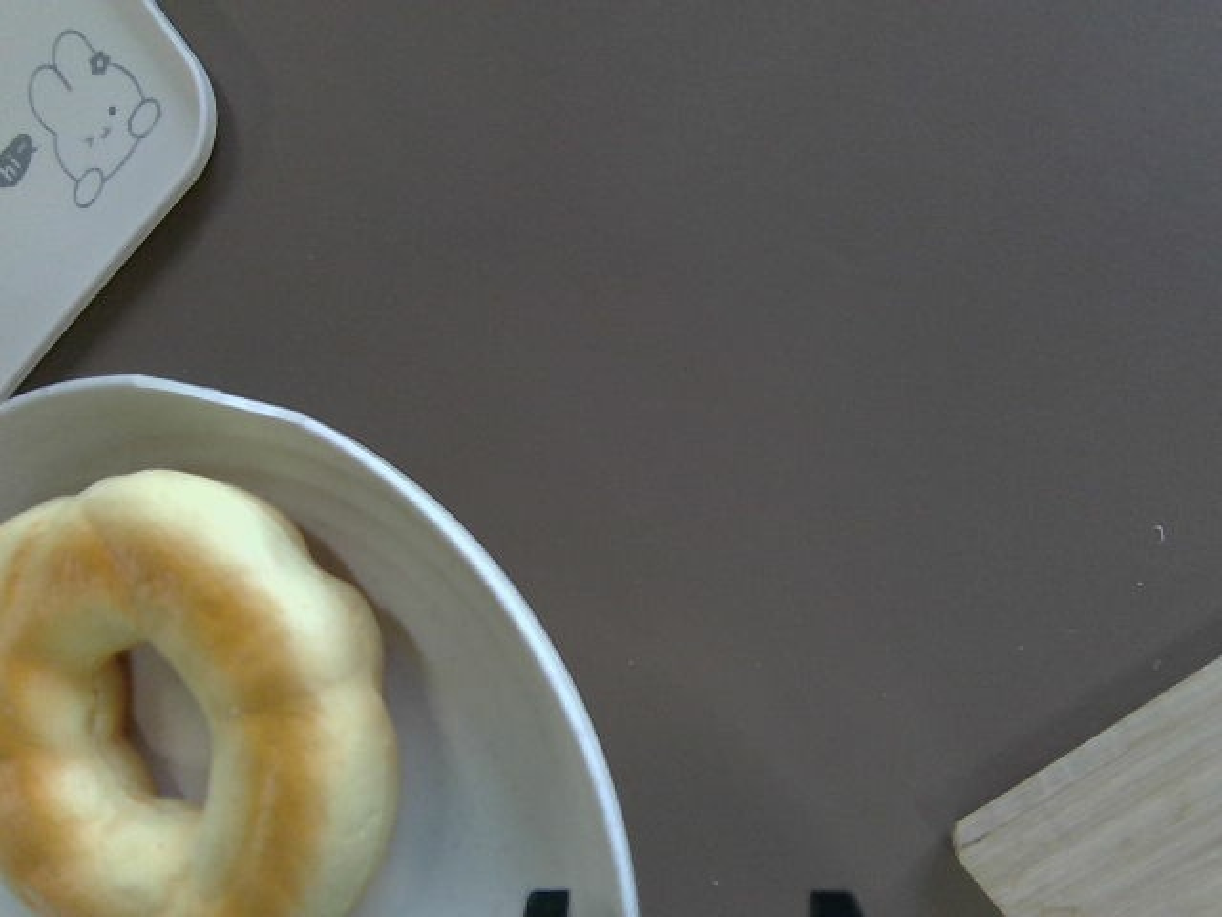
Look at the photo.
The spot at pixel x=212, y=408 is 168 mm above the tabletop.
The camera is 303 mm above the tabletop.
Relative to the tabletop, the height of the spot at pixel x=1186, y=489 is 0 mm.
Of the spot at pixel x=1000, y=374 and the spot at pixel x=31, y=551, the spot at pixel x=31, y=551 is higher.
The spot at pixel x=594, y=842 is 163 mm above the tabletop.
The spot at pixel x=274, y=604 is 179 mm above the tabletop.
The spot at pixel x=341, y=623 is 172 mm above the tabletop.
